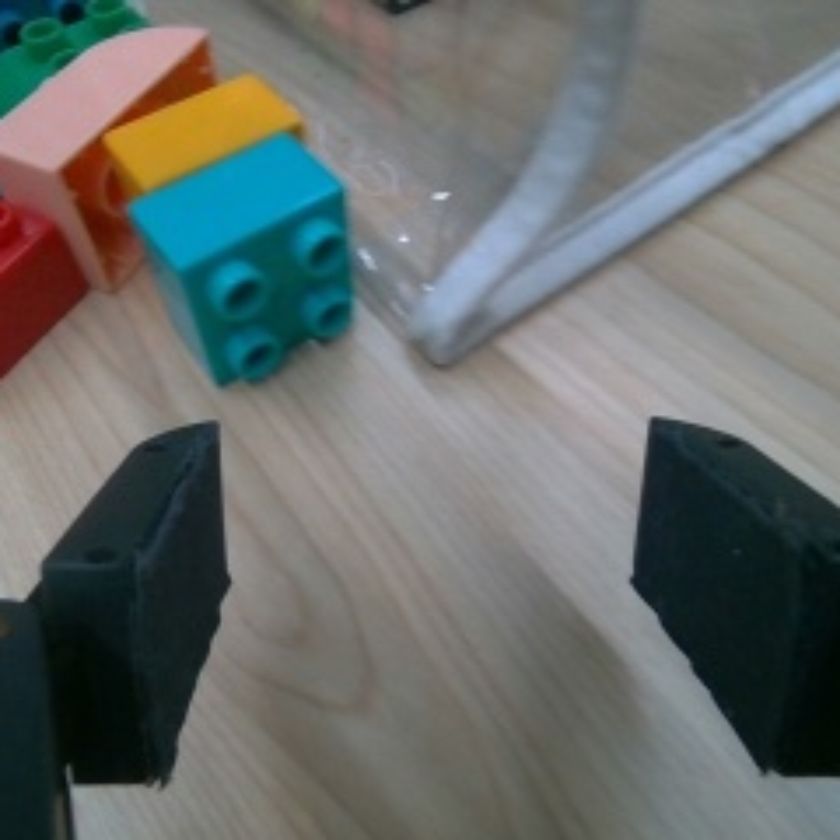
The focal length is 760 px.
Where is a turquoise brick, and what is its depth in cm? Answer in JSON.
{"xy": [239, 225], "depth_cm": 12.2}
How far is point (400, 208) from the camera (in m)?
0.17
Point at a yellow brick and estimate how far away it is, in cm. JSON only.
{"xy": [215, 124], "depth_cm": 13.7}
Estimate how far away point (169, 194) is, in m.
0.13
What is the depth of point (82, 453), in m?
0.14
